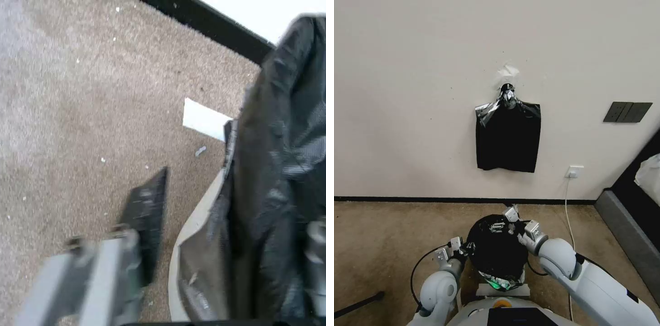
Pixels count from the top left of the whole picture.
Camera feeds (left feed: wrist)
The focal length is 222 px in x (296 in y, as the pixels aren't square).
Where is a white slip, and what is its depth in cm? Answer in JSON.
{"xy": [204, 119], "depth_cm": 44.5}
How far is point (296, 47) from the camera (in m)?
0.121
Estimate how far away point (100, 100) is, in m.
0.373
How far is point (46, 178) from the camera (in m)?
0.305
